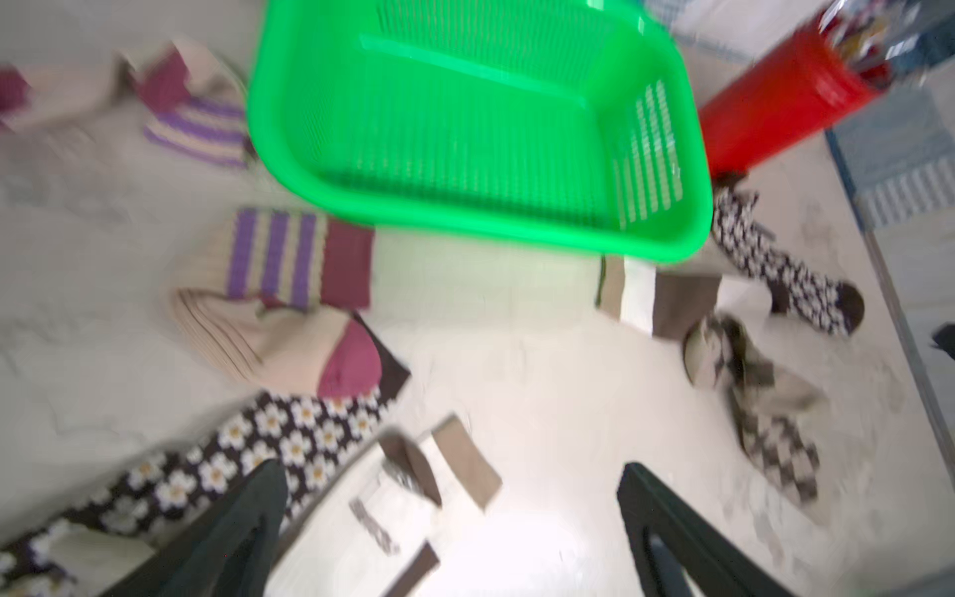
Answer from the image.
From the fingertips, the distance to the green basket at (x=505, y=119) comes to 361 millimetres.
